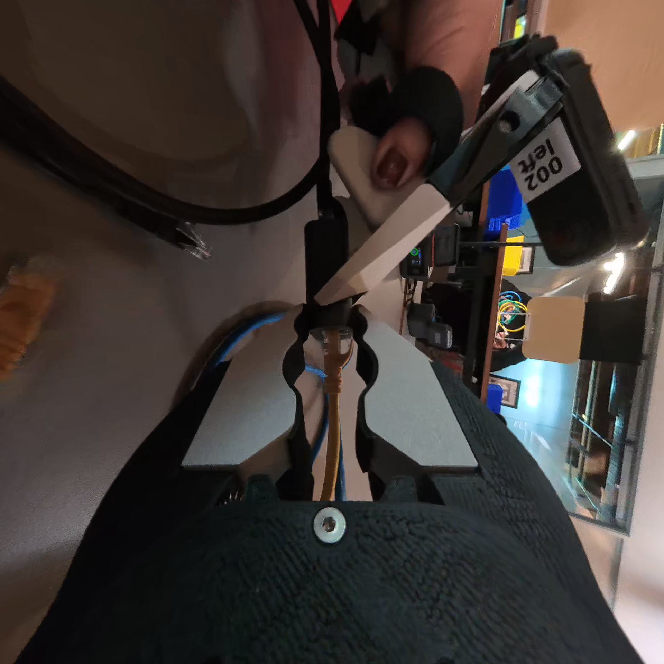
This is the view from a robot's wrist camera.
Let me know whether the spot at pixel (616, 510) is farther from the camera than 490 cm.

No.

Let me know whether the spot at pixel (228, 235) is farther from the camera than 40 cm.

No.

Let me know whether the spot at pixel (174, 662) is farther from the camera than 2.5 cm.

Yes.

